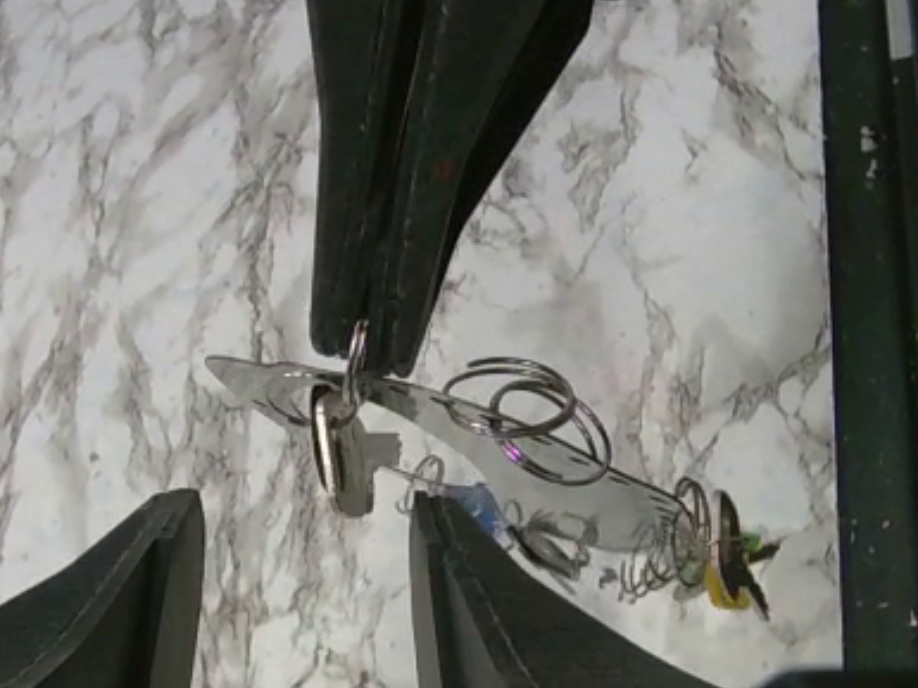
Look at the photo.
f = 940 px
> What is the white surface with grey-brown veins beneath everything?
It is a marble-patterned surface.
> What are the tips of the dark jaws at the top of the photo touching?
A small metal ring
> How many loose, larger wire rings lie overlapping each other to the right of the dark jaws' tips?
There are two overlapping wire rings.
